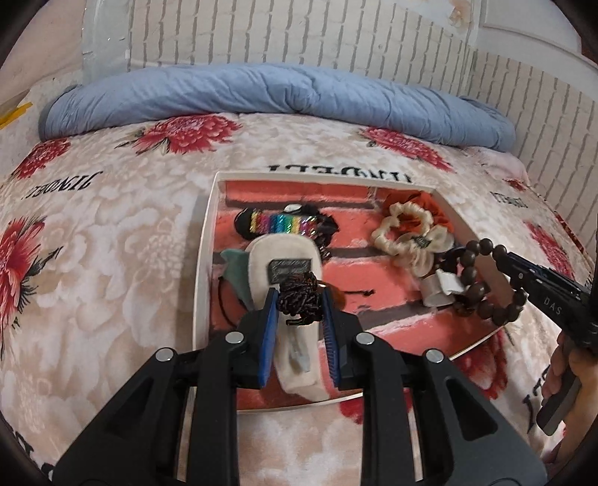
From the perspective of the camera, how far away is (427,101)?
2.136 feet

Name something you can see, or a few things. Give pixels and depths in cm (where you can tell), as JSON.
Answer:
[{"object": "white ring", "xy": [437, 292]}, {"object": "dark braided cord bracelet", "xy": [299, 295]}, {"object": "cream scrunchie", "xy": [407, 232]}, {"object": "bead bracelet", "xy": [471, 276]}, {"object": "rainbow-striped clip", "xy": [278, 223], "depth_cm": 18.1}, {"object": "rolled blue quilt", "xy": [261, 93], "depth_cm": 53.6}]

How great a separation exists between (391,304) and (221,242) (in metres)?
0.169

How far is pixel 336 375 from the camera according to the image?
0.220ft

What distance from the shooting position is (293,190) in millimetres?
281

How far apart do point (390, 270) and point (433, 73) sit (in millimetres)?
1309

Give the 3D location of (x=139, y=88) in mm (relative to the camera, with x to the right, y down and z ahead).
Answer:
(-460, -433, 440)

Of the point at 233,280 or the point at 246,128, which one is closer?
the point at 233,280

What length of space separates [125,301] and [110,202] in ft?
0.563

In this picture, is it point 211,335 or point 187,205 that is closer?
point 211,335

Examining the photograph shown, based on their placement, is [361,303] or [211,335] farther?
[361,303]

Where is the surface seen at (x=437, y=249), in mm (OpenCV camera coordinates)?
(138, 12, 201)

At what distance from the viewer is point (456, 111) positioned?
634 mm

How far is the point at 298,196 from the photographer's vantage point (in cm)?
28.6

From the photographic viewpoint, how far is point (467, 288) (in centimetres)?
17.9

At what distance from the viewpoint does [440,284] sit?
0.592 feet

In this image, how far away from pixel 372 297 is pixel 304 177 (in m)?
0.162

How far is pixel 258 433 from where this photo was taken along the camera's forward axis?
0.106m
